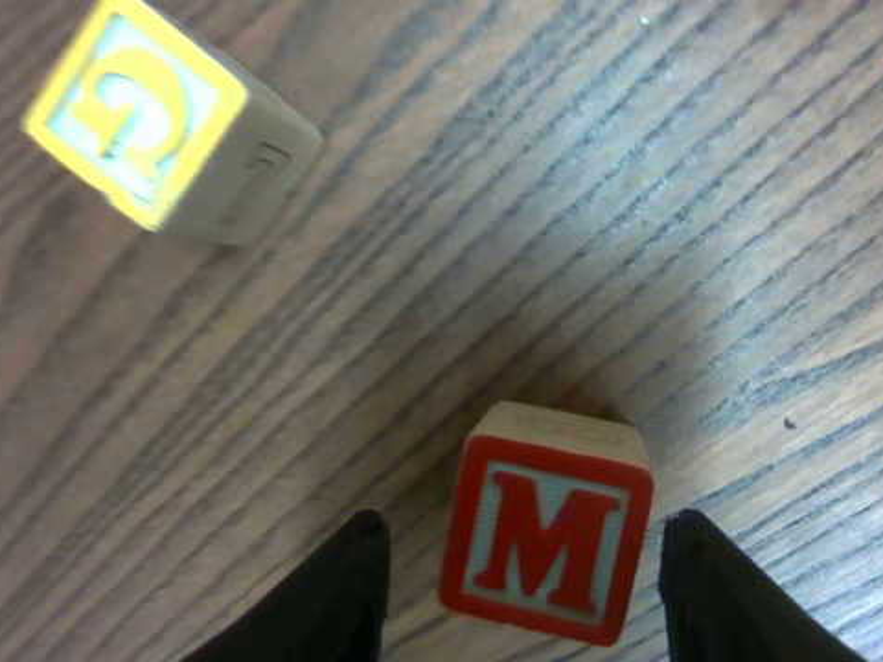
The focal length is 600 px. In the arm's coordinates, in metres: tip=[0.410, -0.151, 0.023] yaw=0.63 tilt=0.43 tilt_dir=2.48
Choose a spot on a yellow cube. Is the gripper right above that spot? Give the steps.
Yellow cube: pixel (155, 118)
Going straight down, the gripper lands at: (513, 543)
Error right in the picture ≈ -0.061 m
Error up in the picture ≈ 0.068 m
Picture right, in the arm's axes = (cos(yaw), sin(yaw)) = (cos(0.63), sin(0.63)) = (0.808, 0.589)
Picture up, in the arm's axes = (-sin(yaw), cos(yaw)) = (-0.589, 0.808)
Move = error right × picture right + error up × picture up = -0.061 × (0.808, 0.589) + 0.068 × (-0.589, 0.808) = (-0.089, 0.019) m
Goal = tip + move = (0.410, -0.151) + (-0.089, 0.019) = (0.321, -0.132) m
Length of the move = √((-0.089)² + 0.019²) = 0.091 m
Lined up (within 0.02 m)? 0.091 ≥ 0.02, so no
